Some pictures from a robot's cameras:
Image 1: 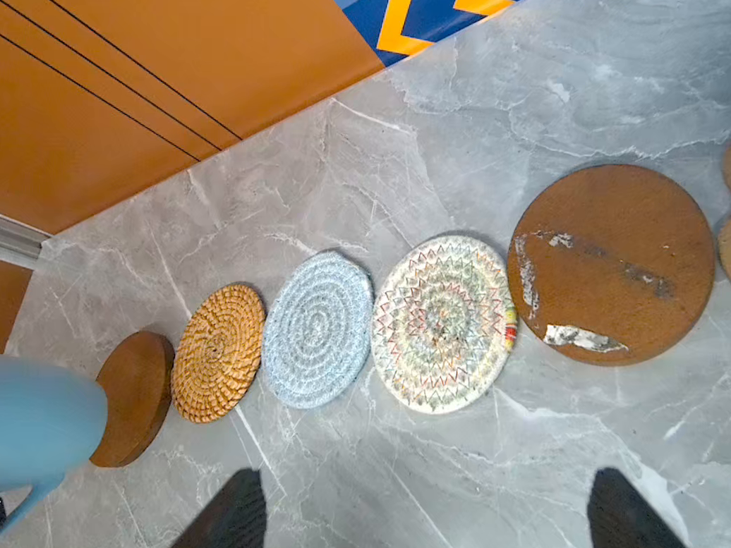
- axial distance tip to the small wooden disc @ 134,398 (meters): 0.248
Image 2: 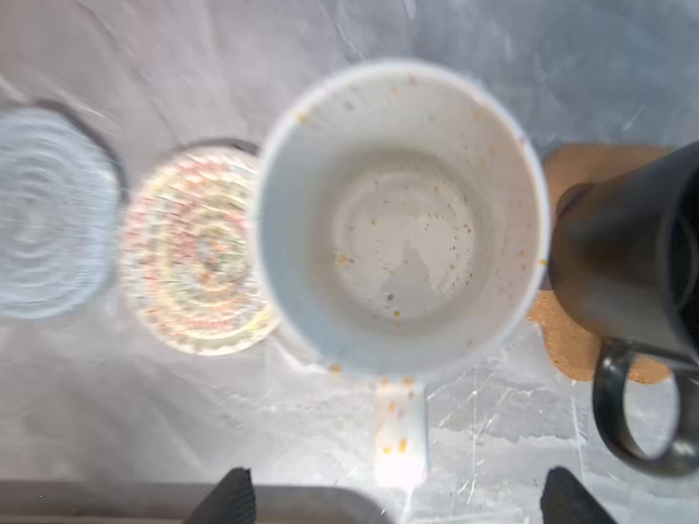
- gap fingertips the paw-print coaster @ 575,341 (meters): 0.154
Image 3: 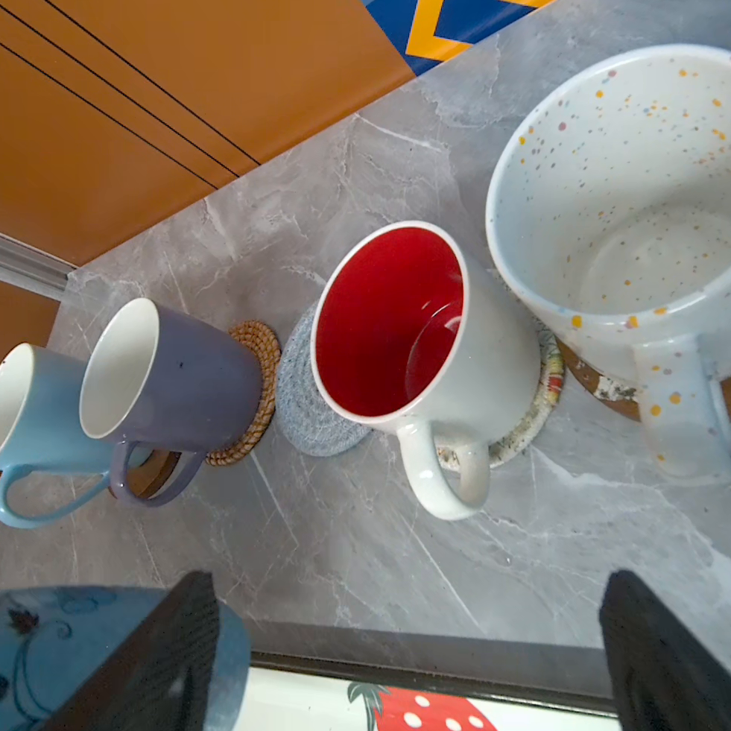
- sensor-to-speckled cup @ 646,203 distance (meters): 0.225
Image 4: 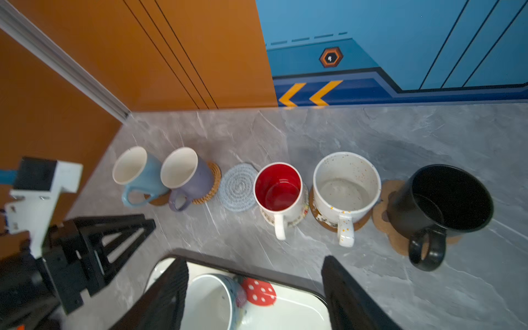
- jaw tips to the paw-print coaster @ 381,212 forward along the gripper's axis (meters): 0.187
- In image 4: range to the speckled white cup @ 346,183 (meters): 0.349
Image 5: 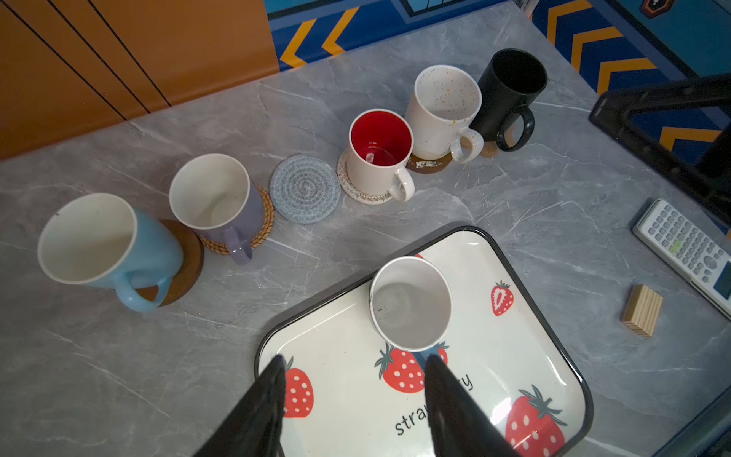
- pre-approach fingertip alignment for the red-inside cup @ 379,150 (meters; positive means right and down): 0.043, -0.003
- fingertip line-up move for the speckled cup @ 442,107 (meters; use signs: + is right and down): 0.142, -0.061
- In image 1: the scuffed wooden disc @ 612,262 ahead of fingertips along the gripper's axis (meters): 0.159
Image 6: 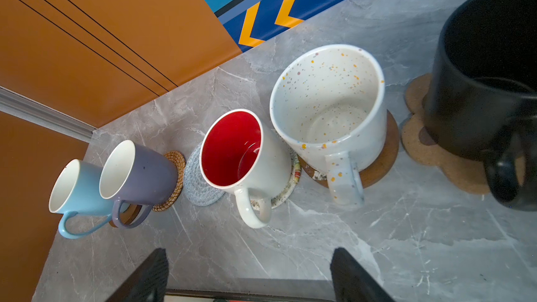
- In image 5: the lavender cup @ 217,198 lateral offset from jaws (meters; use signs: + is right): -0.189
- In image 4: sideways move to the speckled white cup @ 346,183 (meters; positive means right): 0.170
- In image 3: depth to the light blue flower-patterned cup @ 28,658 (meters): 0.157
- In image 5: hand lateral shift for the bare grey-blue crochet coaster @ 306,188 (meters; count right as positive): -0.072
